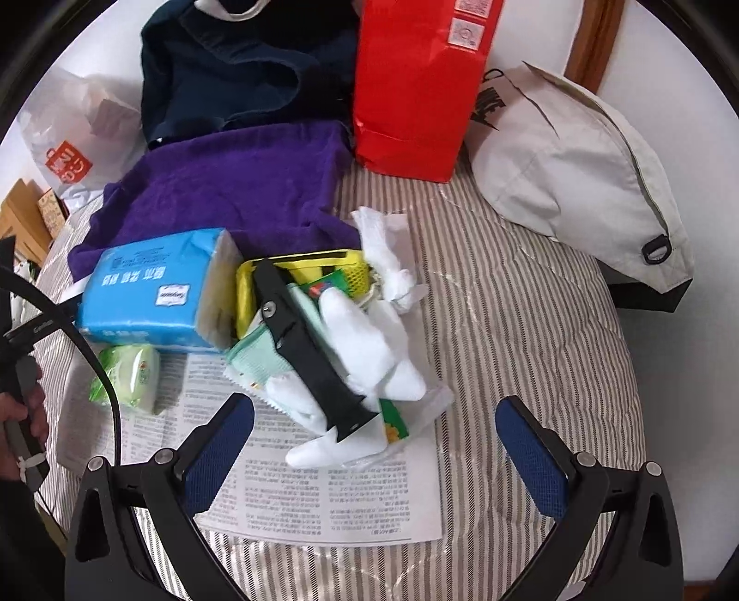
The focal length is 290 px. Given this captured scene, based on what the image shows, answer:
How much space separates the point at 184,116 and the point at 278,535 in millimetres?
513

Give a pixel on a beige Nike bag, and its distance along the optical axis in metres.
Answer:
(582, 162), 0.173 metres

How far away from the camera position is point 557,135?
181 mm

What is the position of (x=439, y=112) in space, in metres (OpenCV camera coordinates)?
(0.061, -0.195, 0.219)

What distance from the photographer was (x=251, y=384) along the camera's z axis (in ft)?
0.553

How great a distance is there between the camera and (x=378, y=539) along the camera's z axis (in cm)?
14.3

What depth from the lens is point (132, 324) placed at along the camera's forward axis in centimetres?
14.5

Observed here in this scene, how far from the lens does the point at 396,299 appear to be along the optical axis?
0.194m

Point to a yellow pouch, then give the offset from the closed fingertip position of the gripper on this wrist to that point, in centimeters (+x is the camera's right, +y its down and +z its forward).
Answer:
[323, 273], offset (-4.1, -6.8, 8.1)

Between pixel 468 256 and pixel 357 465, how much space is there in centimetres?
20.1

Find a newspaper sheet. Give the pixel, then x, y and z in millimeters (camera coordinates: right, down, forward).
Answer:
[323,495], at (-34, 117, 156)

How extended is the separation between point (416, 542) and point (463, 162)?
0.414 metres

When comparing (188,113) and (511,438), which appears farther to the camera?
(188,113)

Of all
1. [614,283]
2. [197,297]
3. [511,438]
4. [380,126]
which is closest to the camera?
[511,438]

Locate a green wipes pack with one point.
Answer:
(131,370)

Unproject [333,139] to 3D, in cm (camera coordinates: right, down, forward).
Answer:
(-4.7, -19.9, 27.6)

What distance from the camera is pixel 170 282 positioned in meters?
0.157

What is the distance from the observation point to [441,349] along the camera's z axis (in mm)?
210

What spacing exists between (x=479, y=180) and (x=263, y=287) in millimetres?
258

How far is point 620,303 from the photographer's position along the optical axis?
0.271m

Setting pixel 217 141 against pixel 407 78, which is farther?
pixel 217 141
